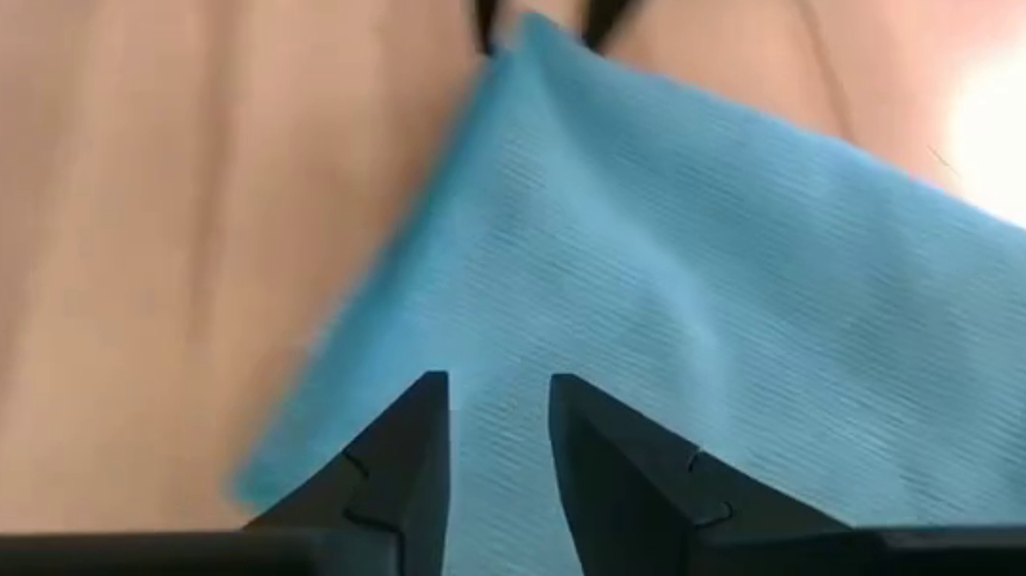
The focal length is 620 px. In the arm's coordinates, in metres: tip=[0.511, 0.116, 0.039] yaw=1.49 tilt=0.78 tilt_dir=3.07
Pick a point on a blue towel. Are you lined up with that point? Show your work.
Blue towel: at (656, 245)
Spot straight below the gripper: (501, 447)
Gap right in the picture ≈ 0.044 m
Gap up in the picture ≈ 0.054 m
Picture right, in the arm's axes = (cos(yaw), sin(yaw)) = (cos(1.49), sin(1.49)) = (0.081, 0.997)
Picture up, in the arm's axes = (-sin(yaw), cos(yaw)) = (-0.997, 0.081)
Move = gap right × picture right + gap up × picture up = 0.044 × (0.081, 0.997) + 0.054 × (-0.997, 0.081) = (-0.050, 0.048) m
Target = tip + move = (0.511, 0.116) + (-0.050, 0.048) = (0.461, 0.164) m
Distance to move = √((-0.050)² + 0.048²) = 0.069 m
Lined up (within 0.02 m)? 0.069 ≥ 0.02, so no
